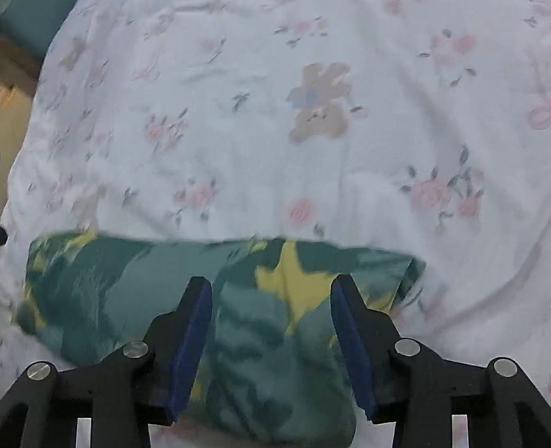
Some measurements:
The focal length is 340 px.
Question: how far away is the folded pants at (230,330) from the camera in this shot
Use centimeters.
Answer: Maybe 16.1 centimeters.

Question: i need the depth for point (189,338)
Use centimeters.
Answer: Point (189,338) sits about 9.0 centimeters away.

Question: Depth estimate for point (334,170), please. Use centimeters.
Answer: That's 22.3 centimeters.

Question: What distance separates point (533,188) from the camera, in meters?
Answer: I'd estimate 0.158 meters.

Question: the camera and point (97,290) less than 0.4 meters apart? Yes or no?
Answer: Yes

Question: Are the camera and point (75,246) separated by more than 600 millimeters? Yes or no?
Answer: No

